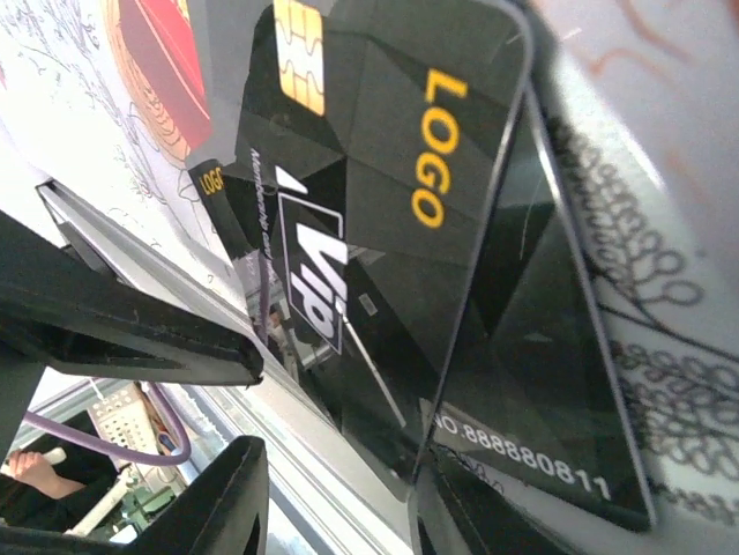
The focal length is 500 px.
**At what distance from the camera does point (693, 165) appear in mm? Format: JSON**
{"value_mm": 31}

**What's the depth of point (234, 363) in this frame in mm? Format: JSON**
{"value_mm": 96}

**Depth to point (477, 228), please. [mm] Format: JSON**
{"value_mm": 46}

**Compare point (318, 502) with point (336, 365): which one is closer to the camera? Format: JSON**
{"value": "point (336, 365)"}

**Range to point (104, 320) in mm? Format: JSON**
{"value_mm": 90}

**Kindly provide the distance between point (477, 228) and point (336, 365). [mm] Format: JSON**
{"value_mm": 50}

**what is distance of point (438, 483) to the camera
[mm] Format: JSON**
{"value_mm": 74}

